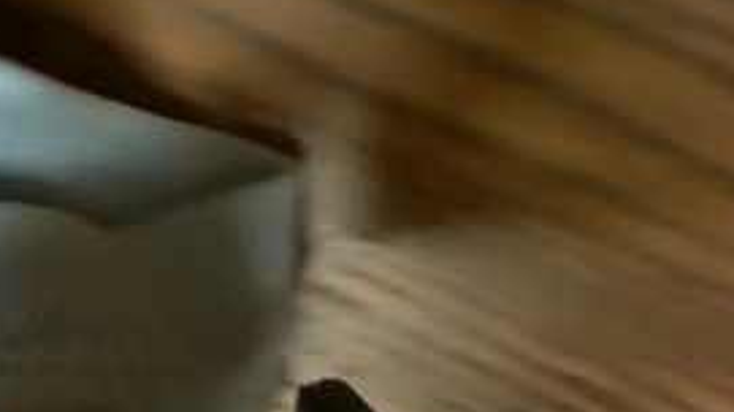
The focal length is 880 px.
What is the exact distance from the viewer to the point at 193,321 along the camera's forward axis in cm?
10.9

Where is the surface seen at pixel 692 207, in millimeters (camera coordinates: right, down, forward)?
(36, 0, 110)

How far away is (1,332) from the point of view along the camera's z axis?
0.311 ft

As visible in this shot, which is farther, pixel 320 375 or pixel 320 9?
pixel 320 375

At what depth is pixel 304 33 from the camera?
0.340 ft

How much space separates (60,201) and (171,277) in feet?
0.06

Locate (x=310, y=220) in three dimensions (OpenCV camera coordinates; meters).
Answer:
(-0.008, 0.002, 0.115)

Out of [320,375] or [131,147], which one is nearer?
[131,147]

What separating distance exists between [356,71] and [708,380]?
0.191ft

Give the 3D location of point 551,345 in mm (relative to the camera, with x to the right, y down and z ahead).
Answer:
(22, 17, 121)

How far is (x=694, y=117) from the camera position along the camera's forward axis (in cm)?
10.5

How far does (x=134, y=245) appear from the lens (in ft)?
0.35

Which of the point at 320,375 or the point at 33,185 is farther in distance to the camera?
the point at 320,375

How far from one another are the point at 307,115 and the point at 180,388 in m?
0.04

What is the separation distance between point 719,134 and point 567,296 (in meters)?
0.03

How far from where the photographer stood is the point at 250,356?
116 millimetres

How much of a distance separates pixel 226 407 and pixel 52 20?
54 millimetres

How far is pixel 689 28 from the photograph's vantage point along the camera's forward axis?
0.330 feet

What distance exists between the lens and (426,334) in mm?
122

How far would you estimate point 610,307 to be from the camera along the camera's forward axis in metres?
0.12
